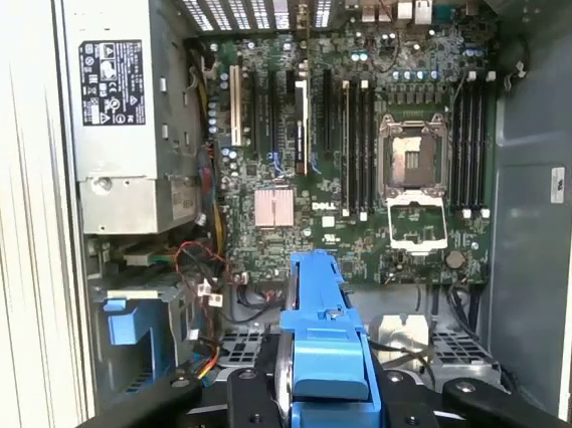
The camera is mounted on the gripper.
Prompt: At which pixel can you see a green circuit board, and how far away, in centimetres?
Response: (363, 163), 45.3 centimetres

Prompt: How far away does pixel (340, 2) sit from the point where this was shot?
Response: 39.2 centimetres.

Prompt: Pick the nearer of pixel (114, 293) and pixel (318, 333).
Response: Pixel (318, 333).

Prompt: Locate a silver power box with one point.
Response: (117, 104)

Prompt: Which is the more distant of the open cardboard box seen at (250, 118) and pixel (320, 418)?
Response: I don't see any open cardboard box in this image.

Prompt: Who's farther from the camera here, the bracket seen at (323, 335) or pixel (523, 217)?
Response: Pixel (523, 217).

